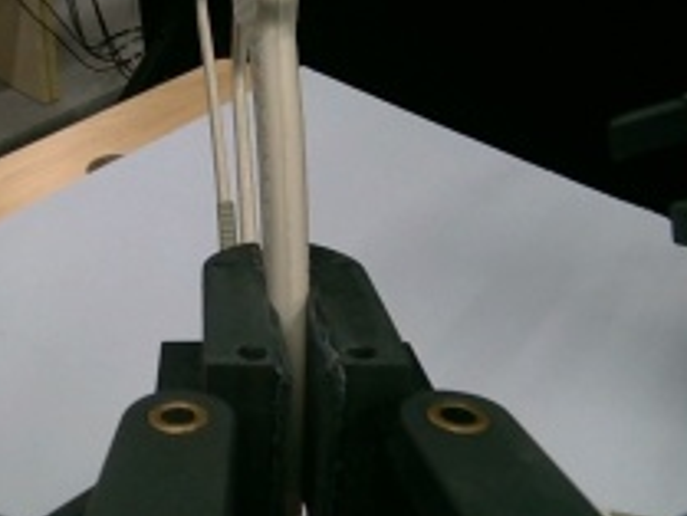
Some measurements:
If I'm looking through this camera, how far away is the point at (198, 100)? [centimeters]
approximately 71.0 cm
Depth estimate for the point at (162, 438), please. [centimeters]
approximately 6.7 cm
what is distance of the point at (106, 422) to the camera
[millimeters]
approximately 385 mm
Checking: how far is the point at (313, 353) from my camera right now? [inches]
approximately 3.5 in
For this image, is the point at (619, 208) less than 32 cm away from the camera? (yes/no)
no
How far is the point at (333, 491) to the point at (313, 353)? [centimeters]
approximately 1.6 cm
